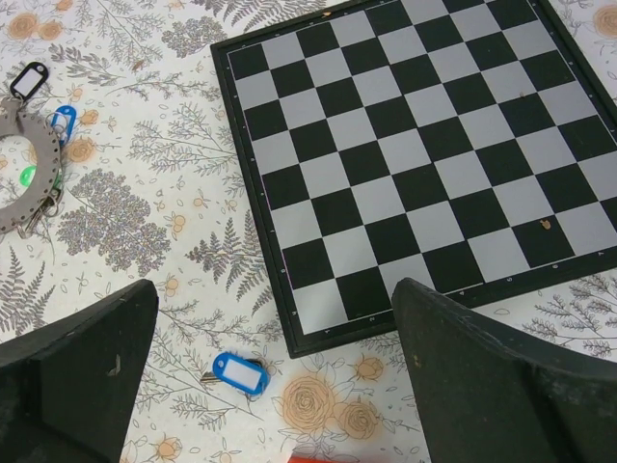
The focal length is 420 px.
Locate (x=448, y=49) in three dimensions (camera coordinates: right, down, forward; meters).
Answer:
(0.129, -0.168, 0.395)

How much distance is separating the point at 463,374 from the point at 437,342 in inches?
0.62

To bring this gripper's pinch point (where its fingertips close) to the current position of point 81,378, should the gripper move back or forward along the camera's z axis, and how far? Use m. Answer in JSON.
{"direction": "back", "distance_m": 0.060}

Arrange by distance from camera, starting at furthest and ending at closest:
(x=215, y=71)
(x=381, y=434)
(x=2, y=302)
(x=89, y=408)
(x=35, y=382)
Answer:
(x=215, y=71) > (x=2, y=302) > (x=381, y=434) > (x=89, y=408) > (x=35, y=382)

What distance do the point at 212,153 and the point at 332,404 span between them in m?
0.251

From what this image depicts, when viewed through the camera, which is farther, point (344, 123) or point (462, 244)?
point (344, 123)

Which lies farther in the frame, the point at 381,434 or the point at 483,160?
the point at 483,160

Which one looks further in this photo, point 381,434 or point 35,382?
point 381,434

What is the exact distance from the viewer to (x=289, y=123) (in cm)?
38.3

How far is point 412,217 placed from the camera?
0.347 metres

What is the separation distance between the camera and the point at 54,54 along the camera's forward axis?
458mm

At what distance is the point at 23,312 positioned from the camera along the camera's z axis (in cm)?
36.5

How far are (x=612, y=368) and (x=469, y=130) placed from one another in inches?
12.70

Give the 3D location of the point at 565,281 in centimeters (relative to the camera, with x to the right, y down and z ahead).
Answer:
(19.2, 3.7, 32.6)

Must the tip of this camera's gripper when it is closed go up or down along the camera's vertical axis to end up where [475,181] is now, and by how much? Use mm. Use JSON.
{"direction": "up", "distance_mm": 61}

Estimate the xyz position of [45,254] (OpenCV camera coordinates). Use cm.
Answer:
(-25.3, 2.2, 38.1)

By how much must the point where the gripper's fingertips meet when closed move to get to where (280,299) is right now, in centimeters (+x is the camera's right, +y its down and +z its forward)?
(-1.1, 3.5, 18.6)

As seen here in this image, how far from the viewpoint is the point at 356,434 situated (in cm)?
31.8

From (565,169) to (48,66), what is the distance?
1.748 ft

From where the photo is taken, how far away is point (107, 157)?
410 millimetres

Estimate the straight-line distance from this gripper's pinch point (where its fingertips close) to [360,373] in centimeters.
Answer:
21.2

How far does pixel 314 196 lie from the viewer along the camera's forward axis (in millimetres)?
358

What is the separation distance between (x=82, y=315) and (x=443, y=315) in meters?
0.093

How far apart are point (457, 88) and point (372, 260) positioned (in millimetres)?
177

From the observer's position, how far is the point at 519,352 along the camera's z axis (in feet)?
0.275

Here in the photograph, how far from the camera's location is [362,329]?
0.322 metres

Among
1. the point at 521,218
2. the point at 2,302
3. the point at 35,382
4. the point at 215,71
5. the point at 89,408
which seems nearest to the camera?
the point at 35,382
